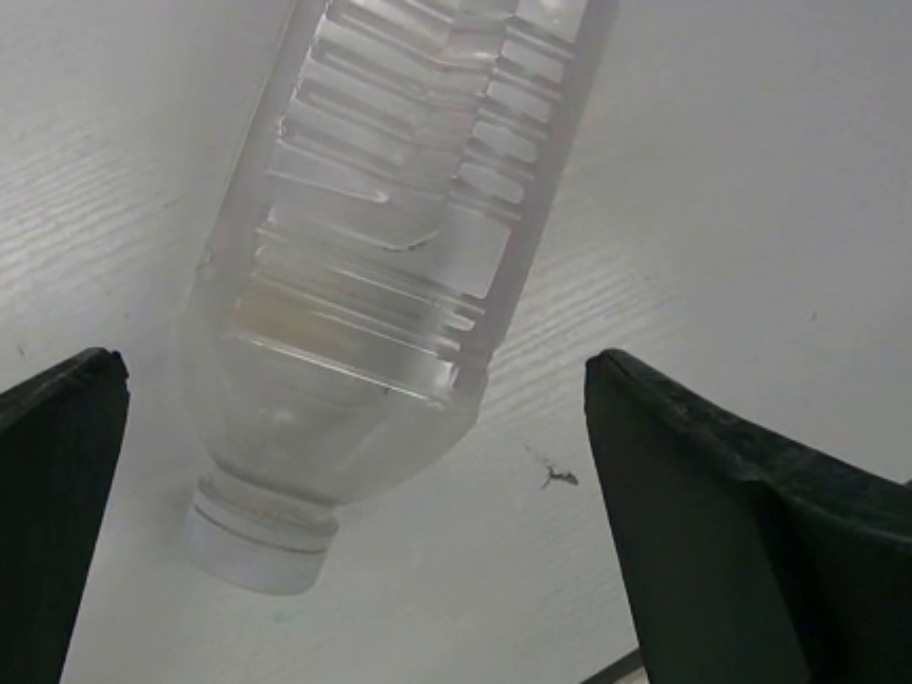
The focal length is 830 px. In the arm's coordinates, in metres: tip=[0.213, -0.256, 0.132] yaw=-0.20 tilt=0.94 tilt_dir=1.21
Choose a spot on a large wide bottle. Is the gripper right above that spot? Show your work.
Large wide bottle: at (398, 166)
Spot straight below the gripper: (323, 350)
Gap right in the image ~ 0.019 m
Gap up in the image ~ 0.044 m
Image right, in the arm's axes = (cos(yaw), sin(yaw)) = (cos(-0.20), sin(-0.20)) = (0.980, -0.199)
Image up, in the arm's axes = (-sin(yaw), cos(yaw)) = (0.199, 0.980)
Move = gap right * image right + gap up * image up = 0.019 * (0.980, -0.199) + 0.044 * (0.199, 0.980) = (0.027, 0.039) m
New position = tip + move = (0.213, -0.256) + (0.027, 0.039) = (0.240, -0.217) m
Length of the move = sqrt(0.027**2 + 0.039**2) = 0.047 m
Lined up (within 0.02 m)? 0.047 >= 0.02, so no
